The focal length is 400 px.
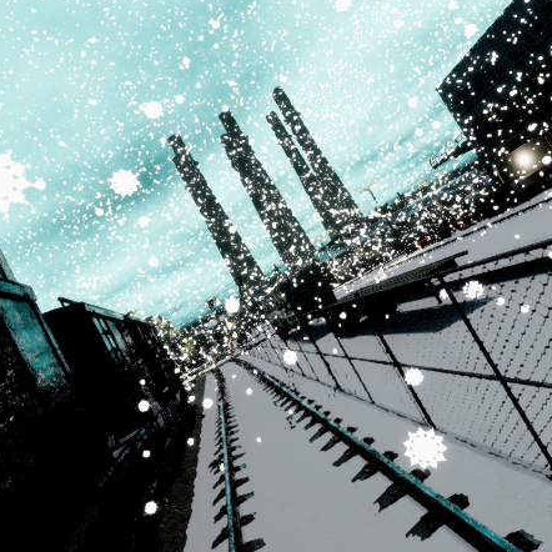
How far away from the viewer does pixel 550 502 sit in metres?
3.30

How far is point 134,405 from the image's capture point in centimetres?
968

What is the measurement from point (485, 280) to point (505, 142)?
3335 cm

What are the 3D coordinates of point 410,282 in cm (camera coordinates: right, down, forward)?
(134, 8, 409)

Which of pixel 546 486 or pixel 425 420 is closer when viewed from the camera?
pixel 546 486

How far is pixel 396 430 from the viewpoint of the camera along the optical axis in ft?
19.6

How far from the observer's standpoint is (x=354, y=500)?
477 centimetres

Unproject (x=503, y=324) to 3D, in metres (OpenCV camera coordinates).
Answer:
(5.22, 1.12, 9.48)

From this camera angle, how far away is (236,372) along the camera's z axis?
25.6m

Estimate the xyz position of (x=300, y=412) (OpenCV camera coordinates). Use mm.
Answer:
(556, 3238, 9413)

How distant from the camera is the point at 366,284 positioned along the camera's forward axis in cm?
4647

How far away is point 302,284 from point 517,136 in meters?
28.5

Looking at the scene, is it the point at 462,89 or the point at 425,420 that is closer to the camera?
the point at 425,420

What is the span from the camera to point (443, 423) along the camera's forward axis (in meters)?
5.58

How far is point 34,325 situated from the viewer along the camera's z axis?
6468 mm

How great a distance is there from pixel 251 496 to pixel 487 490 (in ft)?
12.3

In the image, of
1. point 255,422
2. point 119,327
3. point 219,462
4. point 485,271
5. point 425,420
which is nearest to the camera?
point 425,420

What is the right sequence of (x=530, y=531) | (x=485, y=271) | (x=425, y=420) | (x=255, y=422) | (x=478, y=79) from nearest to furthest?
(x=530, y=531)
(x=425, y=420)
(x=255, y=422)
(x=485, y=271)
(x=478, y=79)

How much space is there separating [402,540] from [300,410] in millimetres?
5927

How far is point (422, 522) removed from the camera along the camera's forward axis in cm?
373

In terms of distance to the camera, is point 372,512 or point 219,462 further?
point 219,462

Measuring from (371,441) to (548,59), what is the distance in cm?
3638

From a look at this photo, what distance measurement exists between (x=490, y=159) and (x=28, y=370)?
154 feet
